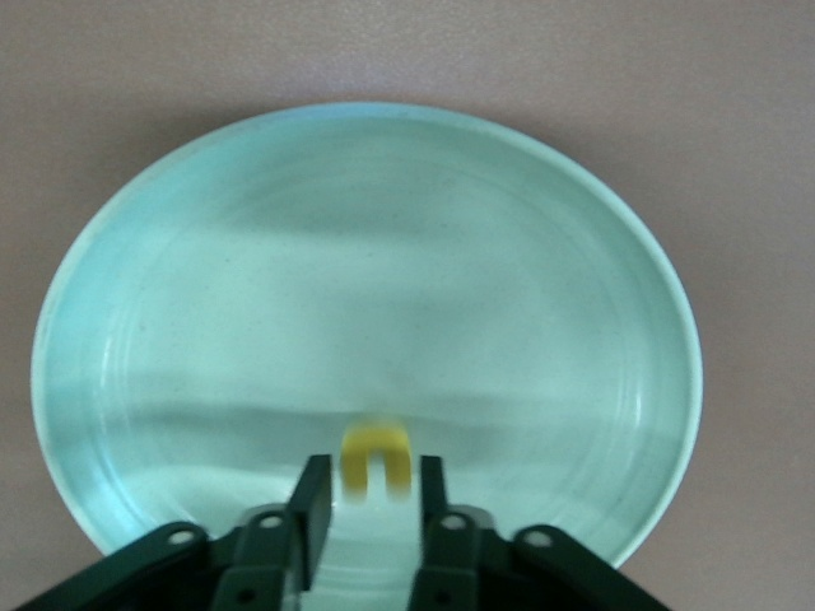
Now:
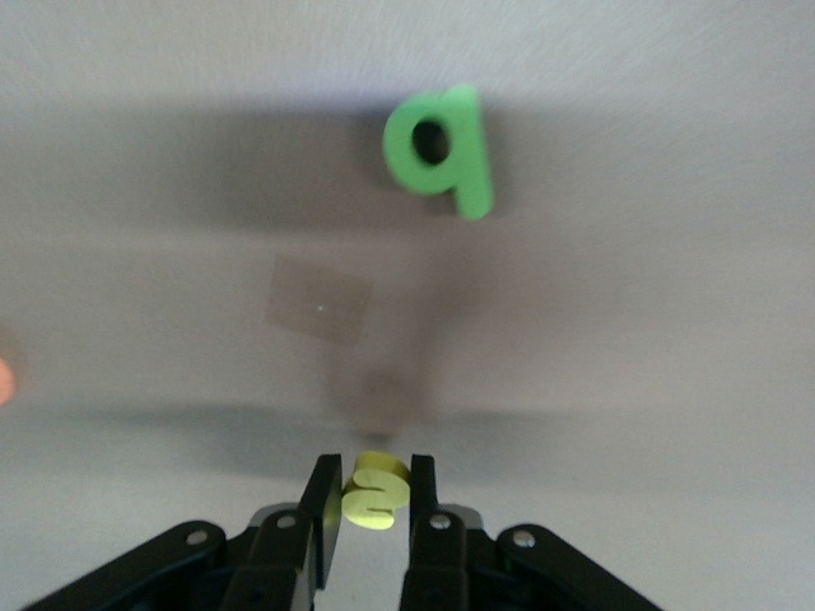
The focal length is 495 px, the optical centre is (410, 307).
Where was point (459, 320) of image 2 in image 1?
out of view
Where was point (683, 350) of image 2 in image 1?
out of view
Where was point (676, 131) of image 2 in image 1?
out of view
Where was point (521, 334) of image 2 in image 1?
out of view
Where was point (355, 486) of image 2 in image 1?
moved
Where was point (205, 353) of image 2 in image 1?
out of view
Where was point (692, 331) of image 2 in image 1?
out of view
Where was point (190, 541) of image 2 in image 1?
on the gripper
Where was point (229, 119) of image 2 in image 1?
out of view
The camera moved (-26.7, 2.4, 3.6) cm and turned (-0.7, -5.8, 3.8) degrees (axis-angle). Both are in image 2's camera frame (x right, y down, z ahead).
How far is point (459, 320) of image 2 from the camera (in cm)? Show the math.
Same point in image 1: out of view, so can't triangulate
Depth by eye ≈ 15.0 cm
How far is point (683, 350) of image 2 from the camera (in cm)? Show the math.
Same point in image 1: out of view, so can't triangulate
Depth by eye ≈ 15.0 cm
